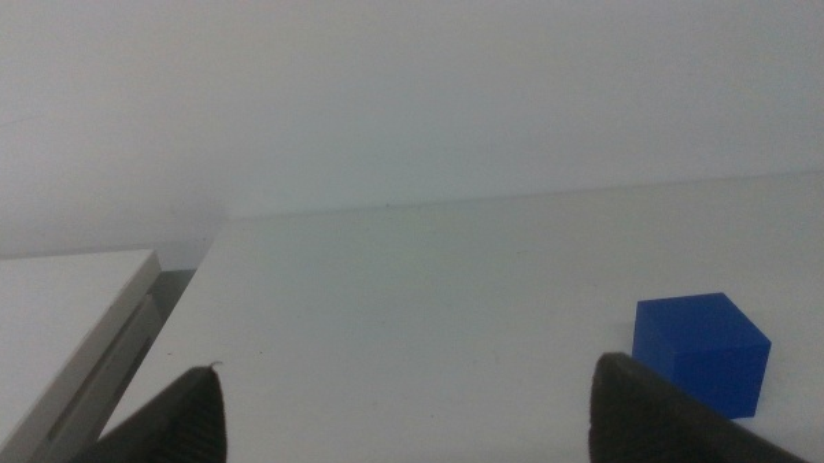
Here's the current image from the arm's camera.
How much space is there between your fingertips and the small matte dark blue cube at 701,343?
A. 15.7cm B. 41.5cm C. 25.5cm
C
